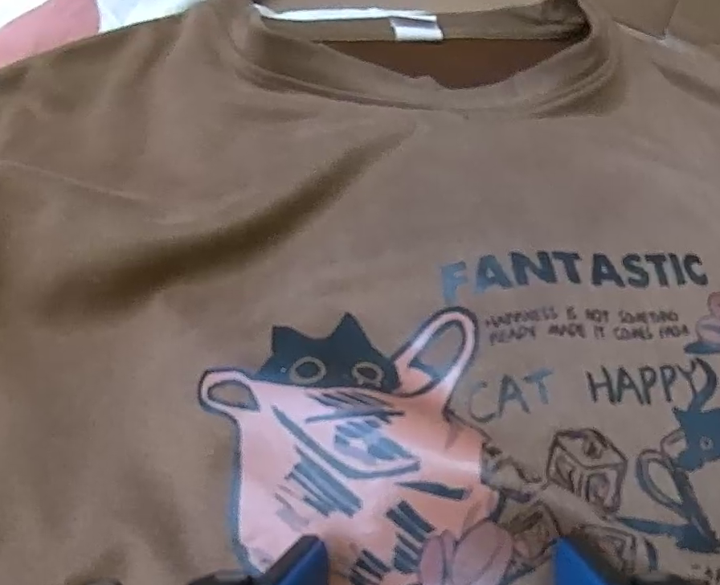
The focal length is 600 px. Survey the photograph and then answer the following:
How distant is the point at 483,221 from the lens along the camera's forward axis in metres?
0.223

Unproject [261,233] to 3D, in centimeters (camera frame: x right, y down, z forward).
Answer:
(-3.6, -2.2, 21.7)

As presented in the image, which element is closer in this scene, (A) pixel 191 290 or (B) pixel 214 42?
(A) pixel 191 290

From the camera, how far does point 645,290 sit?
209 mm

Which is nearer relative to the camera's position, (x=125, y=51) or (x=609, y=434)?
(x=609, y=434)

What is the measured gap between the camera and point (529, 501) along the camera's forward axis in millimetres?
149

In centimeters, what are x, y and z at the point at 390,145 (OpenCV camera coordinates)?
(1.2, -6.1, 24.0)

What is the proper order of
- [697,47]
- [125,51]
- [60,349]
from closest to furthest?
1. [60,349]
2. [125,51]
3. [697,47]

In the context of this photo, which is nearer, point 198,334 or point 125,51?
point 198,334

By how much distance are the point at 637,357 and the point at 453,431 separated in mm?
80

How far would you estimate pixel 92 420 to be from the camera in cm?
17.0

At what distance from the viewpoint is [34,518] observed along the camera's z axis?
0.487ft

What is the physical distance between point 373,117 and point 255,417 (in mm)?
136

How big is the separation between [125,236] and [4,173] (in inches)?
2.21

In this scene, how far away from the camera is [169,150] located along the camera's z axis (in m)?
0.230

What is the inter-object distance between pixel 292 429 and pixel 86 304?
0.280 feet

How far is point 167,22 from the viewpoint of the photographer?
0.264 metres

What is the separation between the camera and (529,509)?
0.148 metres

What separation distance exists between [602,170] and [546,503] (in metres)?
0.154

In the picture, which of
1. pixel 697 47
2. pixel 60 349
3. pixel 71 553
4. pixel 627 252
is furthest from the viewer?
pixel 697 47

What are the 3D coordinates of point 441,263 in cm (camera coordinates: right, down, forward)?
(2.9, -1.0, 21.4)

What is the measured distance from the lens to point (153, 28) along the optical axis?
0.861ft

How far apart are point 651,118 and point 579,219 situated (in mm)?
89
